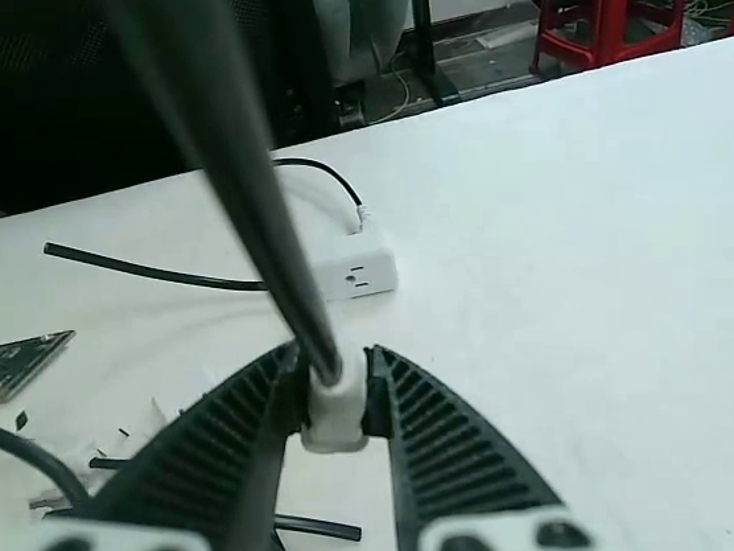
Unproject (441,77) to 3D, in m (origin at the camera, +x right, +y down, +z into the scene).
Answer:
(0.190, -0.503, 1.508)

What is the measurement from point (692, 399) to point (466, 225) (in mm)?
145

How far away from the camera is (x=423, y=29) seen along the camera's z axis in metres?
1.611

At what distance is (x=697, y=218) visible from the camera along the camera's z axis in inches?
12.31

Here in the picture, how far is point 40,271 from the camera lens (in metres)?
0.376

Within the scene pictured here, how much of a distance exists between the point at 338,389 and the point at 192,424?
30 mm

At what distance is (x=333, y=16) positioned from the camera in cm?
55.6

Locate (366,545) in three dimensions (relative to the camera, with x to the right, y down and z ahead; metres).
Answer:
(0.000, 0.101, 0.226)

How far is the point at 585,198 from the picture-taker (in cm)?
33.7

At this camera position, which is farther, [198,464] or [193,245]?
[193,245]

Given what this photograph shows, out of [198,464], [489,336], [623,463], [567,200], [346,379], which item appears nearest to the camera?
[198,464]

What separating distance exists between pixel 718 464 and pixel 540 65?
1.538 m

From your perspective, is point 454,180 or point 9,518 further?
point 454,180

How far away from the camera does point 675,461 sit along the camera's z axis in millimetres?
228

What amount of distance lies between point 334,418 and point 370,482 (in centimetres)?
13.2

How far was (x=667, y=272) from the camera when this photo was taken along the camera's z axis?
291 mm

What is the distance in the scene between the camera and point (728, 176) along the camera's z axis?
33.0 centimetres
